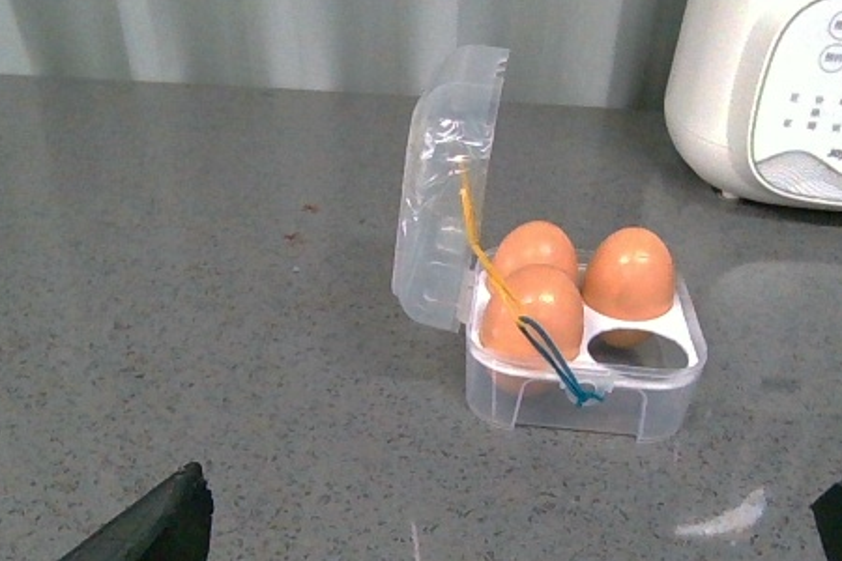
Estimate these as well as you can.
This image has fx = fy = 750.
Q1. Report the distance the box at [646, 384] lies ahead of the fingertips along the gripper's heading.
A1. 167 millimeters

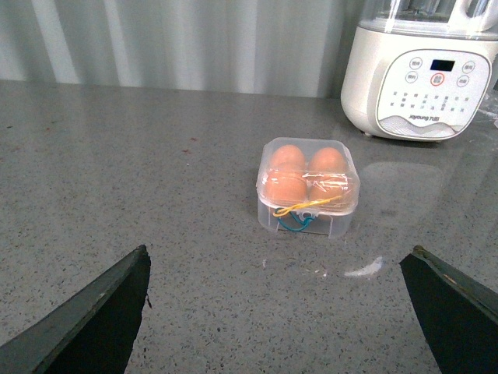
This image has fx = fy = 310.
Q2. Report the distance the top egg at [288, 155] lies ahead of the fingertips along the gripper's heading.
A2. 233 millimeters

